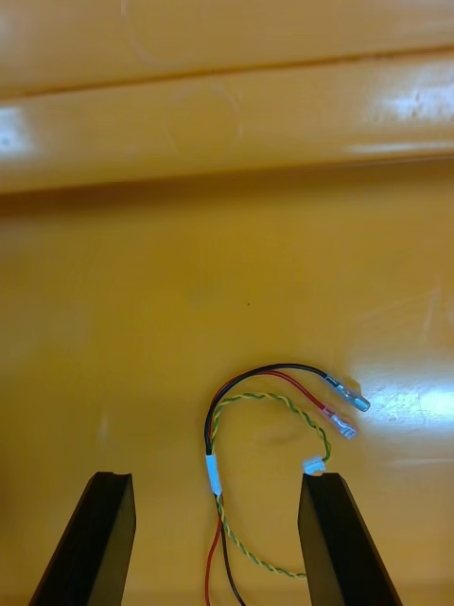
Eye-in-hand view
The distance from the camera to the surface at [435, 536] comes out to 7.8 in.
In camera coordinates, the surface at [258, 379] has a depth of 6.3 in.
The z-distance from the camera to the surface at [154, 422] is 6.7 in.
